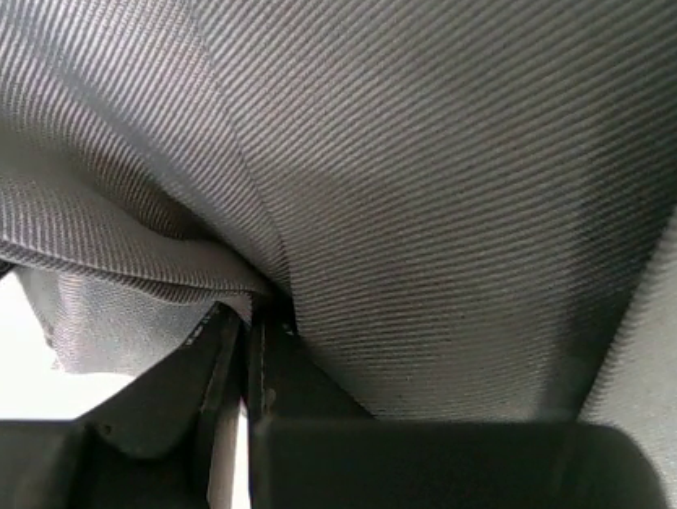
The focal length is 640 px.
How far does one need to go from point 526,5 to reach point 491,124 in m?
0.02

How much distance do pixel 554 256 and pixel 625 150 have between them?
0.074ft

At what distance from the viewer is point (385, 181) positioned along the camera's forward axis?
0.12 m

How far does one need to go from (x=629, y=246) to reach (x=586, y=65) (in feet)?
0.12

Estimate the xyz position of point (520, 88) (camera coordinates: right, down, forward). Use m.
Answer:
(0.028, -0.025, 0.100)

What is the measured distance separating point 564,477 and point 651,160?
0.08 metres

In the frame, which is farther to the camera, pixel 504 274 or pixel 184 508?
pixel 504 274

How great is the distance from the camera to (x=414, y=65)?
0.10 m

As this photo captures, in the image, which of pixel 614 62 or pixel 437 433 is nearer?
pixel 437 433

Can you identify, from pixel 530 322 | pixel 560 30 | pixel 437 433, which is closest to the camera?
pixel 437 433

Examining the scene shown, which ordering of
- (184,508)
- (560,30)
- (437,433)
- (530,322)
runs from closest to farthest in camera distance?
1. (437,433)
2. (184,508)
3. (560,30)
4. (530,322)

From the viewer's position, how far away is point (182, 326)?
17.0 cm

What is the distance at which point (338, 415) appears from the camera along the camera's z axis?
0.08 m

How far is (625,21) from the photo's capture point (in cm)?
9.1

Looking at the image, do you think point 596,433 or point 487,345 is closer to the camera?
point 596,433

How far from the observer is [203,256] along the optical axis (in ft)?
0.49

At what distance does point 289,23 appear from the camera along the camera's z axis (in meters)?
0.10

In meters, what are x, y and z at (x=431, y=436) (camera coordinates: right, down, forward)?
(0.005, 0.010, 0.036)

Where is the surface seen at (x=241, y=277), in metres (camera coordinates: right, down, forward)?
(-0.023, 0.005, 0.150)

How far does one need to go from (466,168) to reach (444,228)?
0.044 feet

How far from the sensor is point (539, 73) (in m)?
0.10

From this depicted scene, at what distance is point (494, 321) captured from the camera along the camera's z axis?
0.429 ft
